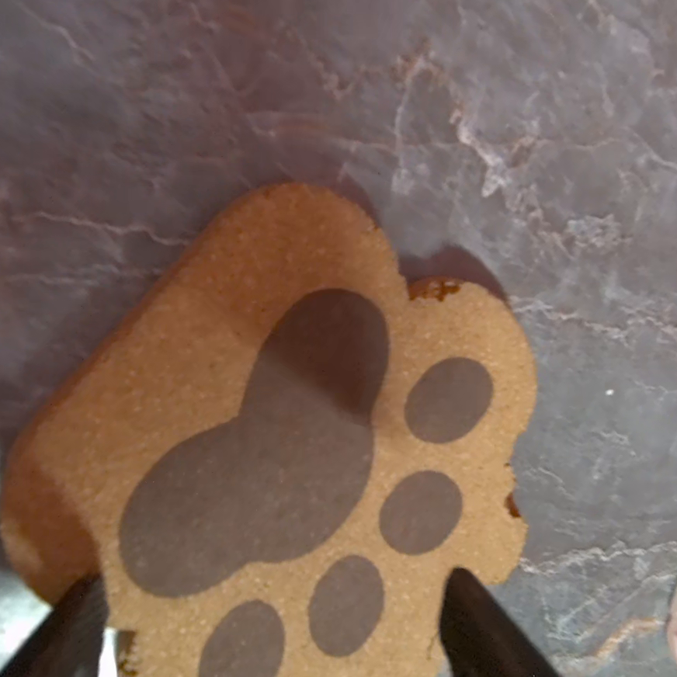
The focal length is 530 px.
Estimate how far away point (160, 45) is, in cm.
9.0
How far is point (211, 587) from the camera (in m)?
0.11
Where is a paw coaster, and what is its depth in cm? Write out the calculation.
Location: (265, 463)
Opposite edges: (119, 676), (474, 285)
Size in pixels = √((474 − 119)² + (676 − 285)²) = 528 px
True size ≈ 10.6 cm
Depth = focal length × true size ÷ size in pixels = 530 × 10.6 ÷ 528 = 10.6 cm
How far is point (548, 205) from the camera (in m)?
0.13
